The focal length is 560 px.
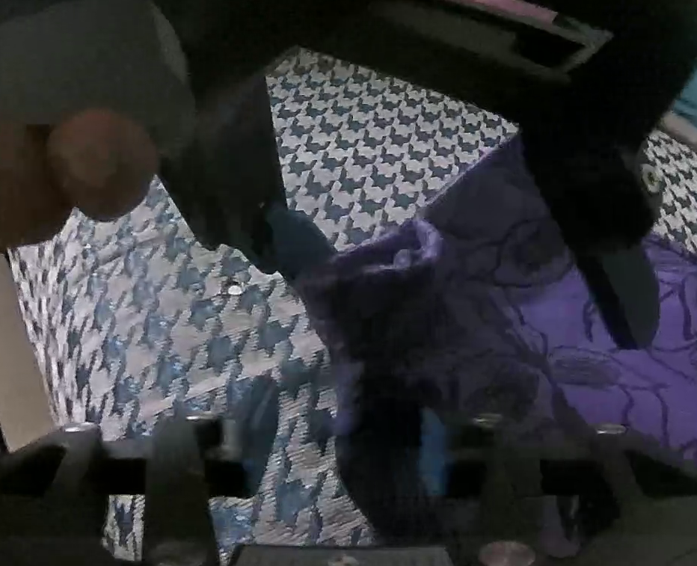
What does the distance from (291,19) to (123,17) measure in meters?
0.030

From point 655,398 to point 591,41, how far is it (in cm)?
16.9

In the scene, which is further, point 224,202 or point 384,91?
point 384,91

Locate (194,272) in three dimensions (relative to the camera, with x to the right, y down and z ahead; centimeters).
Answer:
(-7.0, -0.4, 24.9)

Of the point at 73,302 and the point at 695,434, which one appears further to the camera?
the point at 73,302

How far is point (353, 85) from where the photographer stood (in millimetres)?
435

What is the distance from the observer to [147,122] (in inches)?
3.50

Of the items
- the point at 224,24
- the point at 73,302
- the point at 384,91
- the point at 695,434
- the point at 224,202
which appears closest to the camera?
the point at 224,24

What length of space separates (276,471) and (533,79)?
0.142 m

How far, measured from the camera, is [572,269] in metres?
0.260

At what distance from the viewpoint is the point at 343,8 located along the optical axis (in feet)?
0.278

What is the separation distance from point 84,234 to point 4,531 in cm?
24.8

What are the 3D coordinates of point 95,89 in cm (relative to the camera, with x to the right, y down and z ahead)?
(-4.2, -3.2, 8.1)

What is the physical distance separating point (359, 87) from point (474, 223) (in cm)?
22.6

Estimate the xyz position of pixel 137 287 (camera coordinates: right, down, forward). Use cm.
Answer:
(-9.6, 0.3, 24.2)

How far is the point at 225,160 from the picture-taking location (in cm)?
13.6

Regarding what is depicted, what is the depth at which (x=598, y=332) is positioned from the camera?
0.228 meters

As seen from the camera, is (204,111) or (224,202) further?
(224,202)

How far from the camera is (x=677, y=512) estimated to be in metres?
0.060

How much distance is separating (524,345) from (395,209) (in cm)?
12.1

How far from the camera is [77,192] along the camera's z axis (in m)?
0.085

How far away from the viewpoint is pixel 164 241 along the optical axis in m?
0.263

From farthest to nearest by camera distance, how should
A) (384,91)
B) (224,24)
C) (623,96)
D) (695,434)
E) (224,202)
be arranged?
1. (384,91)
2. (695,434)
3. (224,202)
4. (224,24)
5. (623,96)
